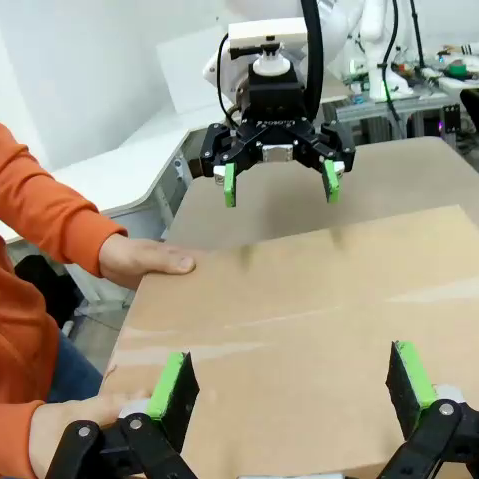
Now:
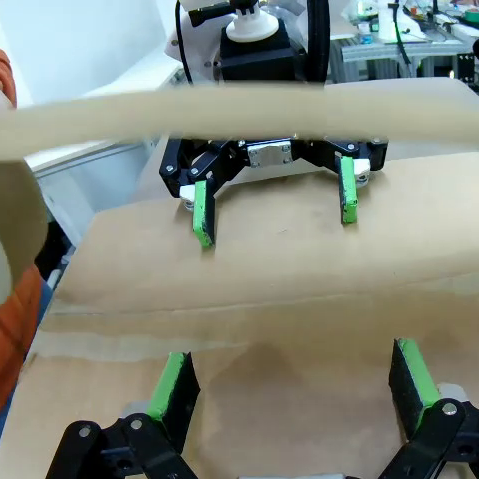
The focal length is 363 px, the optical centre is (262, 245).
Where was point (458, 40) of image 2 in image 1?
[444, 93]
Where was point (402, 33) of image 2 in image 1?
[391, 91]
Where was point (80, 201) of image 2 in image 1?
hidden
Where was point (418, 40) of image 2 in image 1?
[406, 96]
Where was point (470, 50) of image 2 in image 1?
[456, 101]
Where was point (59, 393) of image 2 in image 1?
[141, 388]
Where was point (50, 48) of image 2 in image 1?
[63, 109]
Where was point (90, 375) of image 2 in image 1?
hidden
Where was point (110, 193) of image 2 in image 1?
hidden
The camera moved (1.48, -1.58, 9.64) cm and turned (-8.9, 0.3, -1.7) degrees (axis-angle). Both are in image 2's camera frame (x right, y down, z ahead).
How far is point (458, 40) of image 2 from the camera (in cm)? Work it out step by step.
Same point in image 1: (444, 93)
Lens distortion: too large to triangulate
Depth ≈ 125.1 cm
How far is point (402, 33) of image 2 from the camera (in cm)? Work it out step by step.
Same point in image 1: (391, 91)
Lens distortion: too large to triangulate
Depth ≈ 128.7 cm
